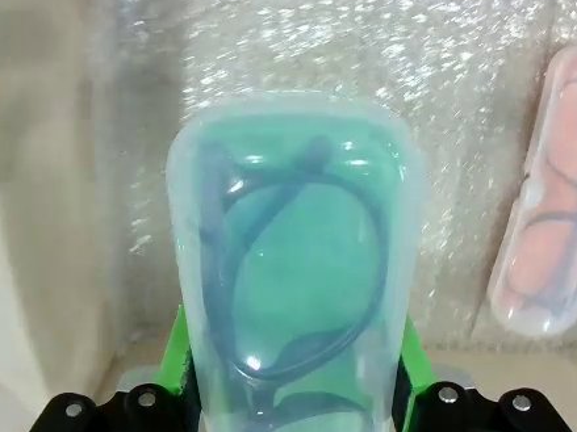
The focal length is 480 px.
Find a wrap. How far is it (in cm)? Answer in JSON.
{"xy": [339, 21], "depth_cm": 21.2}
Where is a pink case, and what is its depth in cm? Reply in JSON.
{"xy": [569, 191], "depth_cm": 22.7}
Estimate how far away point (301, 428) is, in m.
0.12
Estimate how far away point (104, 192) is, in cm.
22.3
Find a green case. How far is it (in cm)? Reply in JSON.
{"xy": [287, 281], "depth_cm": 10.5}
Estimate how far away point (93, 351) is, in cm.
22.6
